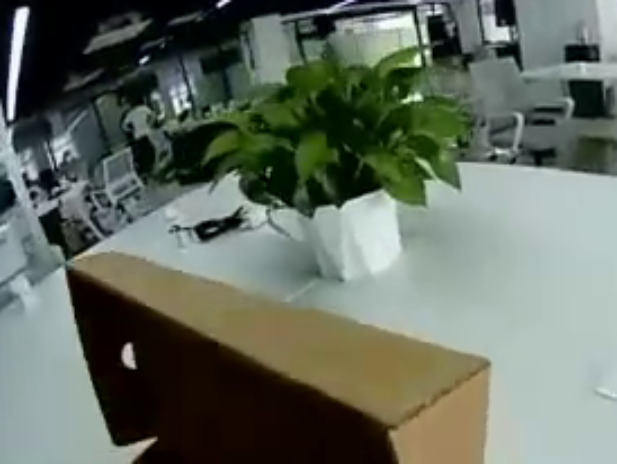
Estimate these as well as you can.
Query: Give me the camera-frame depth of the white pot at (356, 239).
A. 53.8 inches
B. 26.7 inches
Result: B
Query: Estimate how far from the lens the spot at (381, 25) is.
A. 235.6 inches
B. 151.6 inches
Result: A
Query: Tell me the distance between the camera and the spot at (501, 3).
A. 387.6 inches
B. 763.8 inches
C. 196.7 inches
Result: C
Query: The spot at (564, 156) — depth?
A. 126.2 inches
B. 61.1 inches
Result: A
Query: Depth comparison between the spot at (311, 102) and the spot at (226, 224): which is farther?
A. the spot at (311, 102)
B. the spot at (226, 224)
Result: B
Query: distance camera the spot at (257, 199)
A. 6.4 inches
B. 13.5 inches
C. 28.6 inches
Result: C
